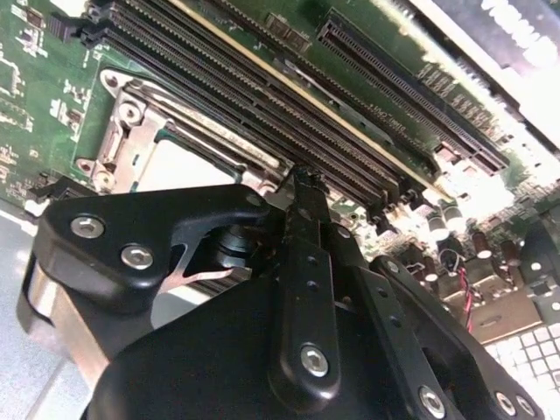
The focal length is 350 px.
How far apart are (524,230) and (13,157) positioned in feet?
0.86

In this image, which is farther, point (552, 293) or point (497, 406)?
point (552, 293)

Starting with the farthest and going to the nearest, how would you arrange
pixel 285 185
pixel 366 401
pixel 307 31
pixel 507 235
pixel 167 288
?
pixel 507 235 → pixel 285 185 → pixel 307 31 → pixel 167 288 → pixel 366 401

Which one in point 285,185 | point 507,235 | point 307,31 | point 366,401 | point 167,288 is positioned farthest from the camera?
point 507,235

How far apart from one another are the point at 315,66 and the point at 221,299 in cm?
9.3

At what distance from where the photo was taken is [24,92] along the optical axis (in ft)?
0.50

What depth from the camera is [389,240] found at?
0.600 ft

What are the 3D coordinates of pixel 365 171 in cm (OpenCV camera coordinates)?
(3.8, -1.6, 15.2)

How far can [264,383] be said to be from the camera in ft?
0.20

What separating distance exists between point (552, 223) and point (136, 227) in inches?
6.76

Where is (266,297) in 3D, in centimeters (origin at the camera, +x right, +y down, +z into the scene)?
(-0.3, 2.1, 8.1)

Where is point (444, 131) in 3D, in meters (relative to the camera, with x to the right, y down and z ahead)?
(0.062, -0.029, 0.128)

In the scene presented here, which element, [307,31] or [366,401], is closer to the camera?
[366,401]

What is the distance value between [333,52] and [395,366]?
0.10m

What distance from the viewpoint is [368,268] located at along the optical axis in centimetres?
11.0

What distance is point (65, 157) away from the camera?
17.6 cm

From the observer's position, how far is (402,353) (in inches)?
2.83

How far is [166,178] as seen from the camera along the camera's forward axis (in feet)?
0.54

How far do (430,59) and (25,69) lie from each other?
0.16m

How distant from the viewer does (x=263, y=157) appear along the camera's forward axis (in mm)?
157

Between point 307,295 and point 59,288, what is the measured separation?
5.1 centimetres

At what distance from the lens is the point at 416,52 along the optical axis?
12.0 cm
